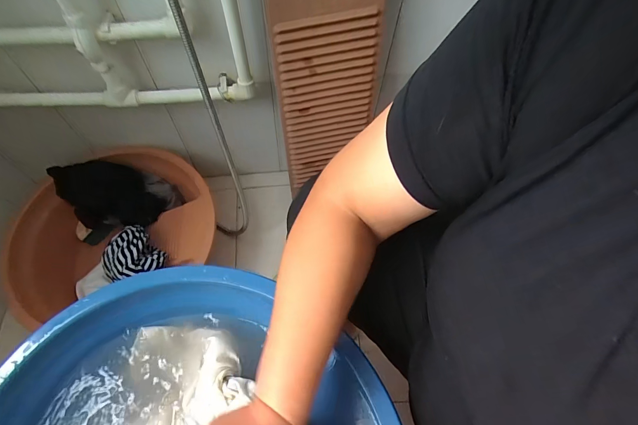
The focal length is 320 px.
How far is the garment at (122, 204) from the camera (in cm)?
85.6
